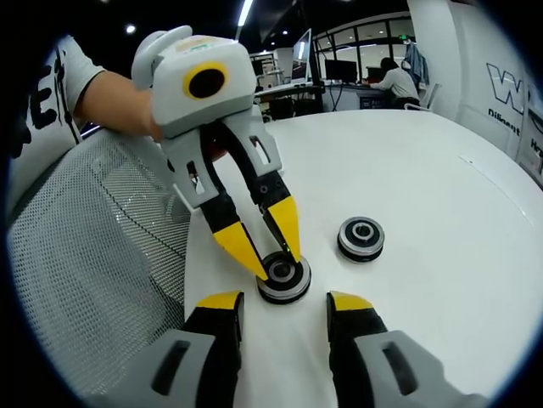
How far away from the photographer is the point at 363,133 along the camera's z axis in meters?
0.375

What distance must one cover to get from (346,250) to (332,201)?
0.271 feet

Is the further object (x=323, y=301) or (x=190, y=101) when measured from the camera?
(x=323, y=301)

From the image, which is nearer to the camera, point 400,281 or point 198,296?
point 400,281

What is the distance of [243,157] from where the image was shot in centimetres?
13.1

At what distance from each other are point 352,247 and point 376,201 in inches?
3.70

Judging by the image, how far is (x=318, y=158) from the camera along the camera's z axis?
0.979 ft

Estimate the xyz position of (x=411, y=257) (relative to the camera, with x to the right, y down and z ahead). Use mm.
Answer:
(123, 46, 129)

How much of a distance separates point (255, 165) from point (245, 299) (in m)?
0.107

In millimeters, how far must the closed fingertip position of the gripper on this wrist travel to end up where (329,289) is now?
36

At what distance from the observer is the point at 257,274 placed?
0.118 metres

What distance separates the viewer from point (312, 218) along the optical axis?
0.632ft

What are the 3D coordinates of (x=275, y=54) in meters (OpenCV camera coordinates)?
(-0.108, -3.944, 3.347)

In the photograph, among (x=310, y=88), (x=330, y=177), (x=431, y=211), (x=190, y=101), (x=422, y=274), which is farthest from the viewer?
(x=310, y=88)

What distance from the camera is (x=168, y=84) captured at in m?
0.072

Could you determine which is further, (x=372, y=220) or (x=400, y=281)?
(x=372, y=220)

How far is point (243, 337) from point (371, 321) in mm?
93

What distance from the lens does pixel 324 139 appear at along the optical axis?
14.44 inches

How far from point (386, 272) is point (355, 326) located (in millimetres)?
85

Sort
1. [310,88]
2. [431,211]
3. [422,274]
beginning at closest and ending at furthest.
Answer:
[422,274]
[431,211]
[310,88]

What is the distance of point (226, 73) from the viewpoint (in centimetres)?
8.2

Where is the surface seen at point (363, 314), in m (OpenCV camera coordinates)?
(0.043, 0.054, 0.072)

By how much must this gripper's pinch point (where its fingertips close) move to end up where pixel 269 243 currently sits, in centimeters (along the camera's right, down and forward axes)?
(-1.4, -2.7, 5.0)

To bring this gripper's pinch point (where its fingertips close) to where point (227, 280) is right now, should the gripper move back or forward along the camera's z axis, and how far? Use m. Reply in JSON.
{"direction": "forward", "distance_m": 0.023}

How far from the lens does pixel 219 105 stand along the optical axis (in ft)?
0.338

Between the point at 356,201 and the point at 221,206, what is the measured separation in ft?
0.515

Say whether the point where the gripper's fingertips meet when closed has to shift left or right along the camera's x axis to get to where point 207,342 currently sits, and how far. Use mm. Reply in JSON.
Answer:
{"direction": "left", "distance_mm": 33}
